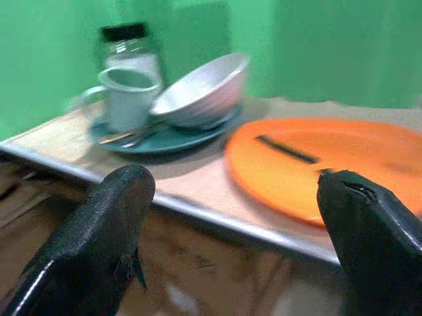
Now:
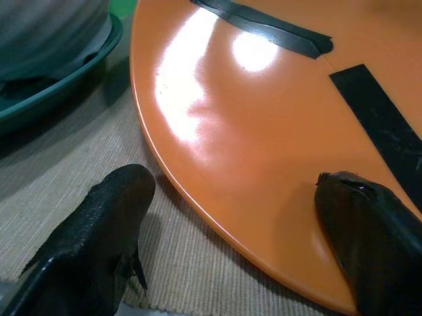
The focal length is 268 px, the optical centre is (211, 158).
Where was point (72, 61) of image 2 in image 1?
[216, 123]
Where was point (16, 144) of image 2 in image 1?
[184, 154]
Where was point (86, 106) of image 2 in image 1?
[216, 145]
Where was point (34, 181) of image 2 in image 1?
[193, 170]
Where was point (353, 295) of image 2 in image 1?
[303, 228]
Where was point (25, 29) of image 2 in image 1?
[207, 111]
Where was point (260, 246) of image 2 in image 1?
[276, 209]
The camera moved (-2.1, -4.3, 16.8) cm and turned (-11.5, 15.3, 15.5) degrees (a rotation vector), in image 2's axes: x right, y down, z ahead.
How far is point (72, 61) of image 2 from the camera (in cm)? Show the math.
Same point in image 1: (216, 123)
Lens distortion: small
Corrected for the turn = (216, 123) rotated by (11.5, -15.3, -15.5) degrees = (124, 74)
Disparity in x = 124 - 72 = 52 px
Pixels from centre = 124 - 211 = -87 px
Depth = (focal length * move right - pixels from centre * move ahead) / disparity = (268 * (-2.1) - (-87) * 16.8) / 52 = (-562.8 - (-1461.6)) / 52 = 898.8 / 52 = 17.3 cm
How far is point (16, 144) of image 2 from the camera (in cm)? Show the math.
Same point in image 1: (184, 154)
Lens distortion: small
Corrected for the turn = (184, 154) rotated by (11.5, -15.3, -15.5) degrees = (99, 116)
Disparity in x = 99 - 16 = 83 px
Pixels from centre = 99 - 211 = -112 px
Depth = (focal length * move right - pixels from centre * move ahead) / disparity = (268 * (-2.1) - (-112) * 16.8) / 83 = (-562.8 - (-1881.6)) / 83 = 1318.8 / 83 = 15.9 cm
